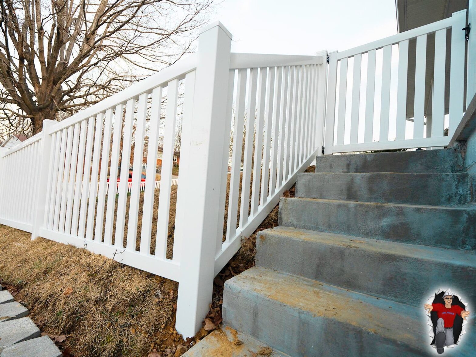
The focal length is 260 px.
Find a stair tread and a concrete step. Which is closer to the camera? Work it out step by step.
Stair tread: pixel (334, 304), depth ~ 112.4 cm
Concrete step: pixel (394, 161), depth ~ 179.9 cm
Compare the depths: 112.4 < 179.9
Closer: stair tread
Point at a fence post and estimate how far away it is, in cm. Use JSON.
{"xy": [203, 178], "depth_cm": 129.8}
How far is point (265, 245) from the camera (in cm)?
147.9
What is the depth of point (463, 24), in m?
1.964
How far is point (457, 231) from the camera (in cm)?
123.4
